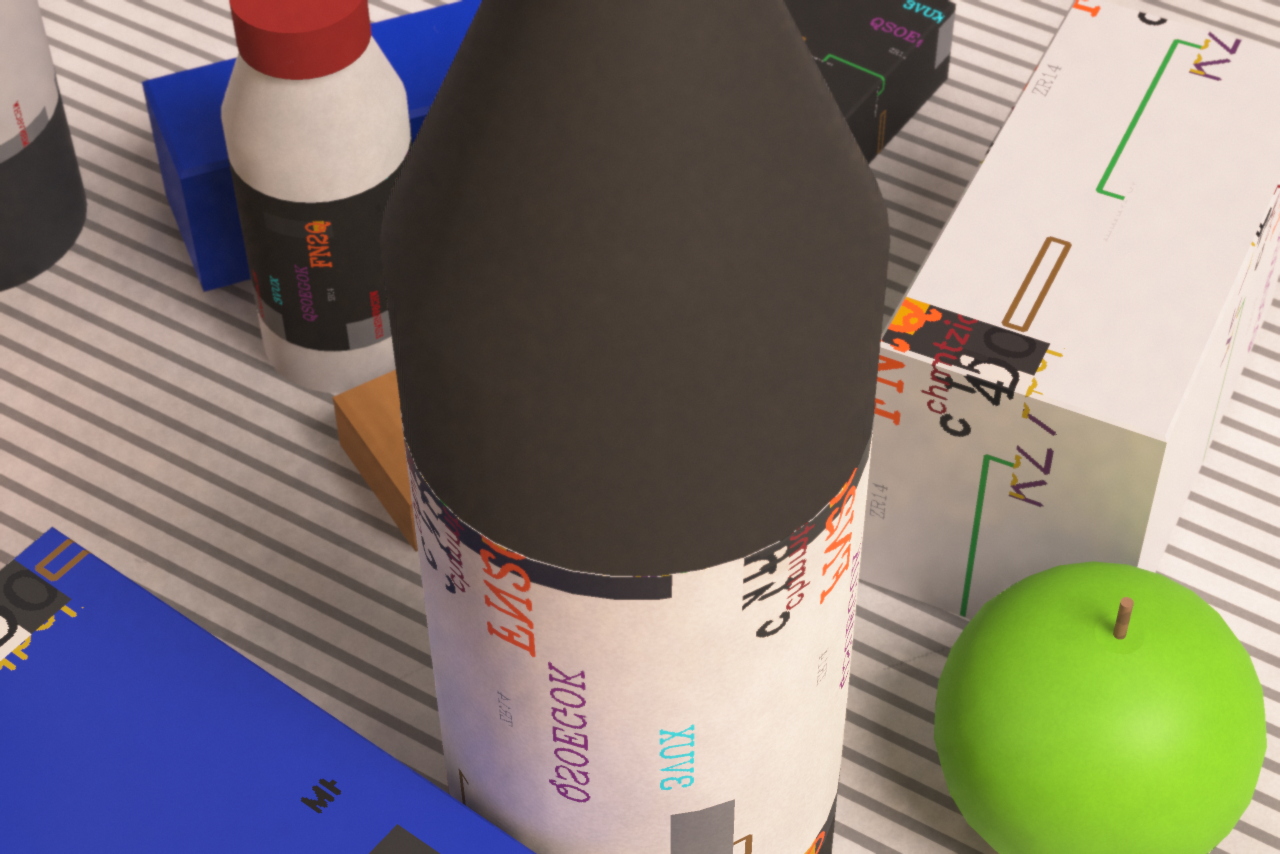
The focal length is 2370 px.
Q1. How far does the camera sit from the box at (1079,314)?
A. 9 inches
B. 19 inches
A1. B. 19 inches

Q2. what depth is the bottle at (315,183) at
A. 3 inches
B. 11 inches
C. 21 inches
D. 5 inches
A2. C. 21 inches

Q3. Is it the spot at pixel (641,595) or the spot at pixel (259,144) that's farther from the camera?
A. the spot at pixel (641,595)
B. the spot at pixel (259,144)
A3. B. the spot at pixel (259,144)

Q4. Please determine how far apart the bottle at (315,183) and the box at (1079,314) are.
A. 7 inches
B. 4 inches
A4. A. 7 inches

